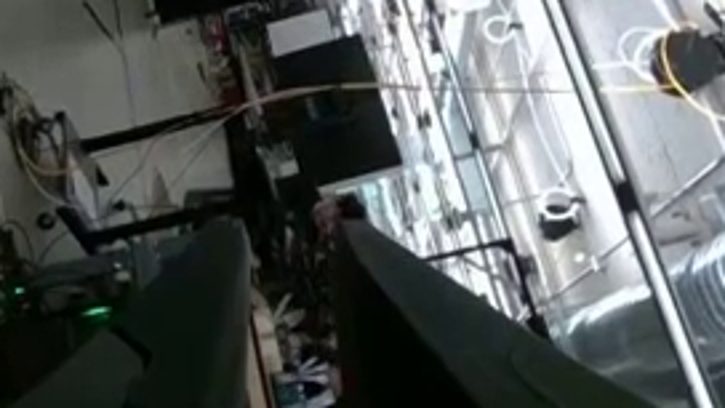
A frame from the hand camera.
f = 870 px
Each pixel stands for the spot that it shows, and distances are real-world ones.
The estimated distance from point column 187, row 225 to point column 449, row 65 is 2.74 m.
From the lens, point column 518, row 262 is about 5.56 m away.
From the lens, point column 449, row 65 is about 5.71 m away.
